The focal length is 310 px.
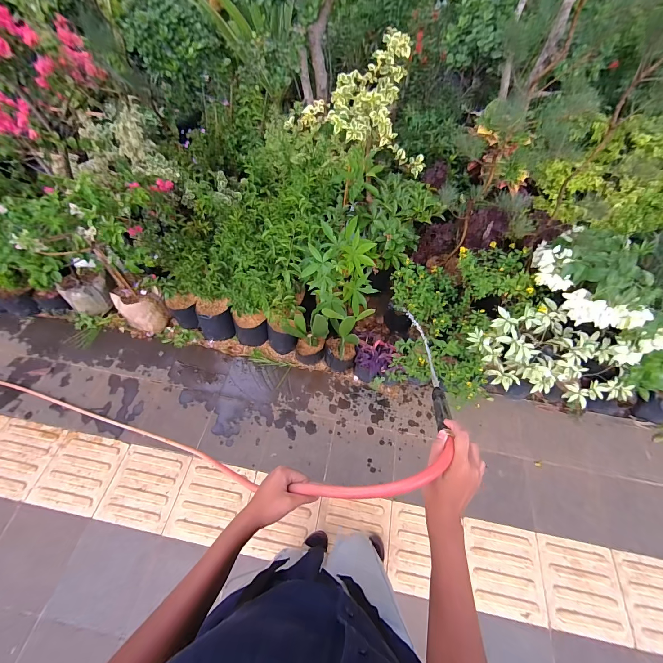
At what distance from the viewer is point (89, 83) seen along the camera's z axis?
1357 mm

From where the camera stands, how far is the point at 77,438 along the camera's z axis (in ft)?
4.302

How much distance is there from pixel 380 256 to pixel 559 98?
1113mm

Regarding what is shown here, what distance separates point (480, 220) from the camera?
1.528 metres

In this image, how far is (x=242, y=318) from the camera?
61.58 inches

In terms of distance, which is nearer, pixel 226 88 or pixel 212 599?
pixel 212 599

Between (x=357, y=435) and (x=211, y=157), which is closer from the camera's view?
(x=357, y=435)

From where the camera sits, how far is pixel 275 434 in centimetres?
142.0

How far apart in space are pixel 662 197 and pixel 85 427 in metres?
3.198

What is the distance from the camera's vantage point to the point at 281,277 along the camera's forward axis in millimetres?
1446

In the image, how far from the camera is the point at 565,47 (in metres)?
1.368

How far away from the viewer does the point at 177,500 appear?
1.236 m

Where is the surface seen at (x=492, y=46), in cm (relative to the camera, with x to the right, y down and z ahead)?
(70.3, -124.8, 134.8)

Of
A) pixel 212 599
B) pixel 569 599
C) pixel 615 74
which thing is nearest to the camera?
pixel 212 599

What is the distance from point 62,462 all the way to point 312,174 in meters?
1.859

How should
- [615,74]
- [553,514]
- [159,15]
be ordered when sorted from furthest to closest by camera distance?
[615,74] > [159,15] > [553,514]

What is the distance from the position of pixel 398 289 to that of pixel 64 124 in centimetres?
164.7

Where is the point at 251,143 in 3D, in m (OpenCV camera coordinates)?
(-0.475, -1.118, 1.836)

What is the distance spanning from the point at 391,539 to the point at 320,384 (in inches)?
28.06

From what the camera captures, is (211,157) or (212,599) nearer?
(212,599)

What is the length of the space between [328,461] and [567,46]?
2.113m

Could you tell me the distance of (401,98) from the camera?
1770 millimetres

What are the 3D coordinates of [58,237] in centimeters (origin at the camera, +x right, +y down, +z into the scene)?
(-108.4, -37.2, 122.3)
